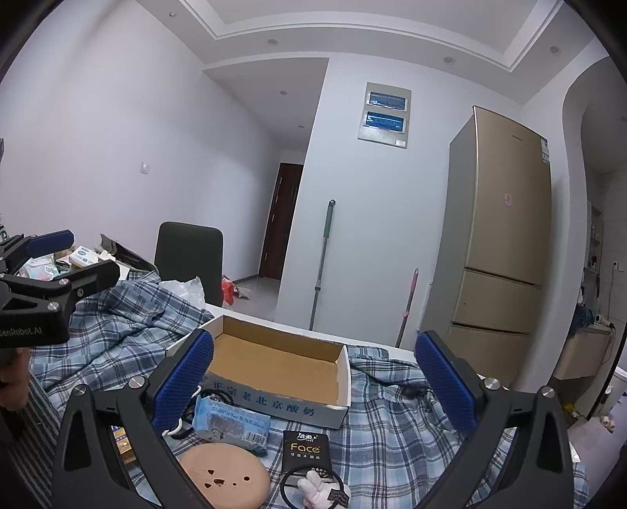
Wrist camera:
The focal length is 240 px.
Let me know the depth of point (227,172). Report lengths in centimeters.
I'd estimate 273.5 centimeters.
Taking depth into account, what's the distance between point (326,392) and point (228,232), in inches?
It comes to 122.2 inches.
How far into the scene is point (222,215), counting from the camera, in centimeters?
I'd say 288.6 centimeters.
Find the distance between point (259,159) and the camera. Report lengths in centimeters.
348.2 centimeters.
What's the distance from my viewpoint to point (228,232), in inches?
Estimated at 123.5 inches.
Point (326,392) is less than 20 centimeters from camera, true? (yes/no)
no
